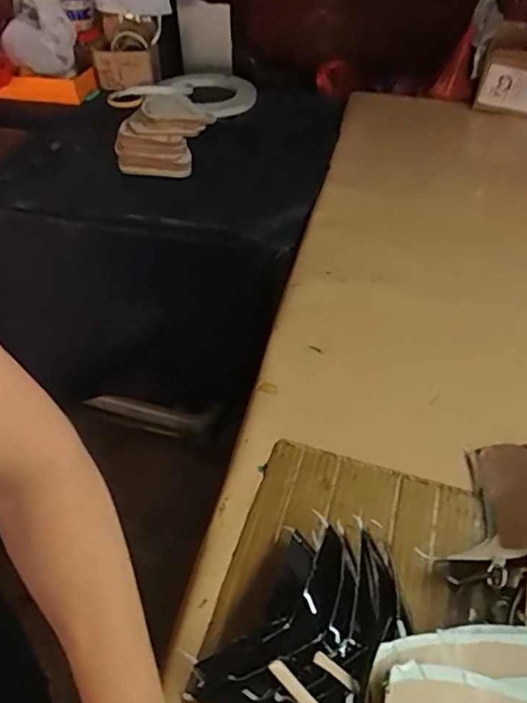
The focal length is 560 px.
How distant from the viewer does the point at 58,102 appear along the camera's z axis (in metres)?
1.294

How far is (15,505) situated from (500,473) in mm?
450

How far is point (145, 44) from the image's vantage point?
1.302 meters

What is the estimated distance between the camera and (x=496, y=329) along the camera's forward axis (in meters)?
1.491

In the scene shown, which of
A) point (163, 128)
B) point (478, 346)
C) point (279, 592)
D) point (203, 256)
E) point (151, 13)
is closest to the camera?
point (279, 592)

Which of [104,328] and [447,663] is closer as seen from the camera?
[447,663]

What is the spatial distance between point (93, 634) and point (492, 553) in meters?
0.340

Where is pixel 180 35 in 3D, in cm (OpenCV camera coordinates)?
(-21.1, -79.5, 141.0)

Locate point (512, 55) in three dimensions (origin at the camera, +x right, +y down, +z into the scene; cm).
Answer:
(52.5, -62.5, 121.8)

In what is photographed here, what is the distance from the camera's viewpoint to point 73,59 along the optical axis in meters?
1.308

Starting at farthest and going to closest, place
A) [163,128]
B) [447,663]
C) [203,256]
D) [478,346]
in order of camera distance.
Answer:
[478,346]
[163,128]
[203,256]
[447,663]

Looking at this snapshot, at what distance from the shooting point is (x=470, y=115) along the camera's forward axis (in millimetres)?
1233

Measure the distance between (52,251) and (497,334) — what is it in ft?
3.676

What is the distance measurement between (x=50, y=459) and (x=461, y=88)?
4.232ft

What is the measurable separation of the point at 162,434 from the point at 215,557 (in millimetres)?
1076

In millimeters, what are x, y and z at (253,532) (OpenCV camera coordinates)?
(-10, 172, 536)

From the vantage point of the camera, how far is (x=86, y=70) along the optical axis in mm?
1312

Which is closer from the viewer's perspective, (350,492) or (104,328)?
(350,492)

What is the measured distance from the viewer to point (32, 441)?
32.8 cm

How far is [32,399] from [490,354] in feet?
4.702

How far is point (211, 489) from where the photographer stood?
5.039ft

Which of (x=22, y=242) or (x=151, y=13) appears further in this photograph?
(x=151, y=13)

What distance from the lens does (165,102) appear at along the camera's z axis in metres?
1.099
